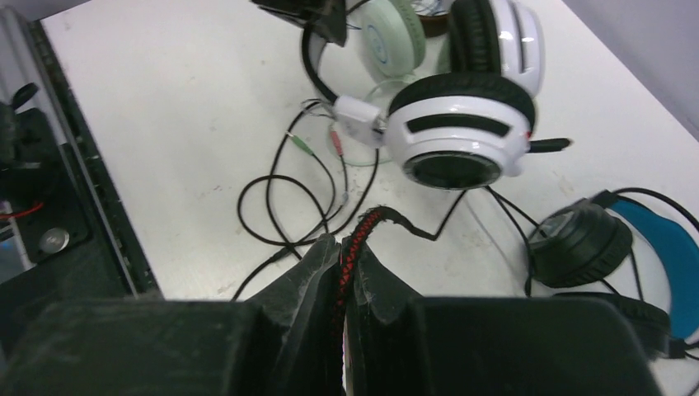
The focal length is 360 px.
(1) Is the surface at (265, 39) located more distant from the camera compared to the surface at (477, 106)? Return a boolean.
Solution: true
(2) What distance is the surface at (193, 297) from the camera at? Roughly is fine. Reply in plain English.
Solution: Around 407 millimeters.
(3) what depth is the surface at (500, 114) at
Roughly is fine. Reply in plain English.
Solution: 211 millimeters from the camera.
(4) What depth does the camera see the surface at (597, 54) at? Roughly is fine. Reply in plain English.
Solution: 528 millimeters or so.
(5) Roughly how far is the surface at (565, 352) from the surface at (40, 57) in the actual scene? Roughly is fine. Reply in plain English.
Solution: Best guess: 688 millimeters.
